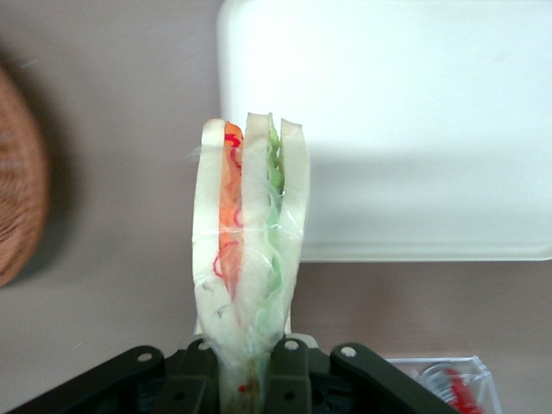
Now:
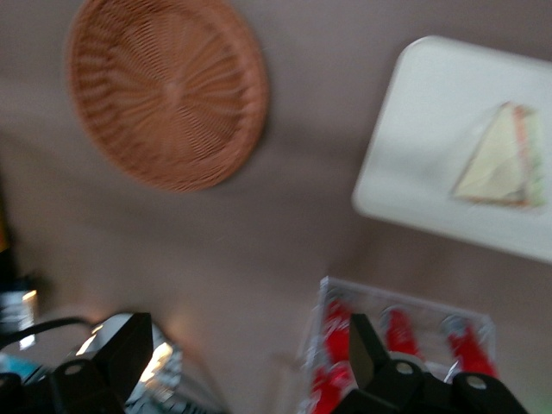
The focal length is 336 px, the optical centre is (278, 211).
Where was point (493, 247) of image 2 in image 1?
[453, 262]
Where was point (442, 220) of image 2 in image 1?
[370, 242]
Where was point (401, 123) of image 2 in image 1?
hidden
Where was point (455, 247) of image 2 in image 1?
[402, 275]
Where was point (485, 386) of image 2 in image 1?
on the gripper
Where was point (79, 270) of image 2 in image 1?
out of view
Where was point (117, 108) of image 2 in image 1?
out of view
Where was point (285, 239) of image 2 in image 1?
[167, 322]
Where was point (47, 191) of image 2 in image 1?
out of view
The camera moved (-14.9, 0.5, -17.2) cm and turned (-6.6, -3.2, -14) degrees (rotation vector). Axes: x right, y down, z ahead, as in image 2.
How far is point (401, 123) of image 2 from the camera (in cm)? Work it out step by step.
Match in image 1: hidden, so can't triangulate
Depth by eye ≈ 48.9 cm
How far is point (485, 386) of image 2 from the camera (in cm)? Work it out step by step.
Match in image 1: it moves with the camera, so can't triangulate
Depth by eye ≈ 9.2 cm
